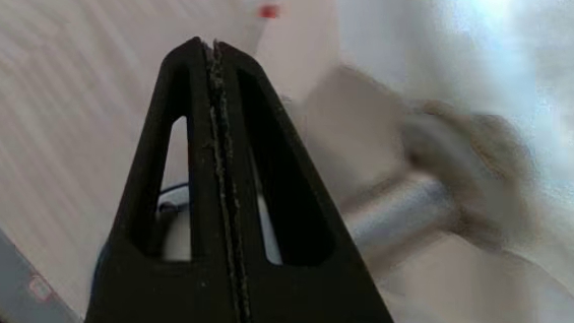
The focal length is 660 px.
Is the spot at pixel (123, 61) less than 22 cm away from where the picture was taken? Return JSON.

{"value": false}

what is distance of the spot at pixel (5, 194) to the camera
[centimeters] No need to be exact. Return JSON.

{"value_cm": 36}

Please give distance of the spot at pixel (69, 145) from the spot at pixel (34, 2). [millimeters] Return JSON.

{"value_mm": 91}

